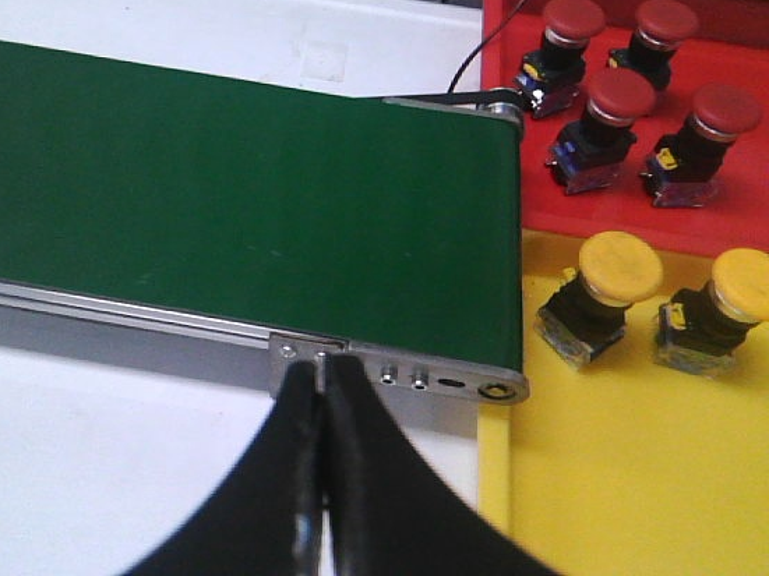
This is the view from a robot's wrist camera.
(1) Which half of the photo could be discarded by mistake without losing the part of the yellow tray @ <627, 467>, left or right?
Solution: left
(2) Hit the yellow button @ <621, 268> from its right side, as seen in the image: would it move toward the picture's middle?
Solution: yes
